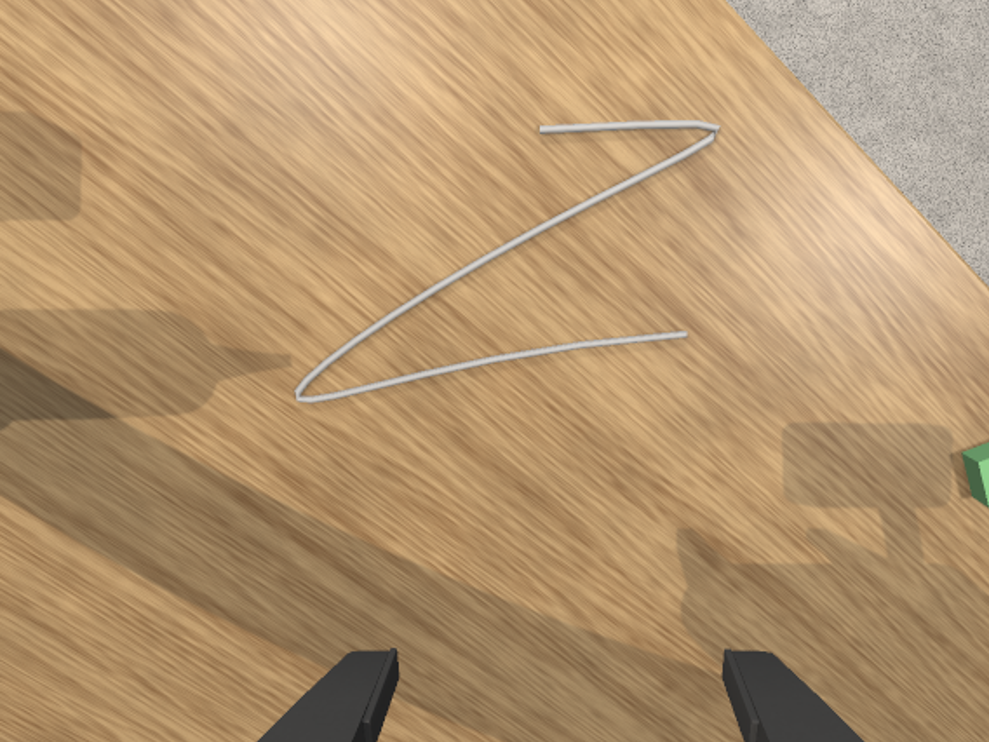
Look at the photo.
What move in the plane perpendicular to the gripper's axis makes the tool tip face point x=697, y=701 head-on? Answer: The gripper is lined up with point x=697, y=701 once it moves 89 mm right and 230 mm down.
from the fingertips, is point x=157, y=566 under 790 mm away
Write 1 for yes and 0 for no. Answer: 1
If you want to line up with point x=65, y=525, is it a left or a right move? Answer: For alignment with point x=65, y=525, the direction of travel is left.
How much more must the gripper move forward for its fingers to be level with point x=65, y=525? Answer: Projected onto the approach axis, the distance from the fingertips to point x=65, y=525 comes to 248 mm.
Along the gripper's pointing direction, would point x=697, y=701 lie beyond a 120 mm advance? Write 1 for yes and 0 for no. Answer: 1
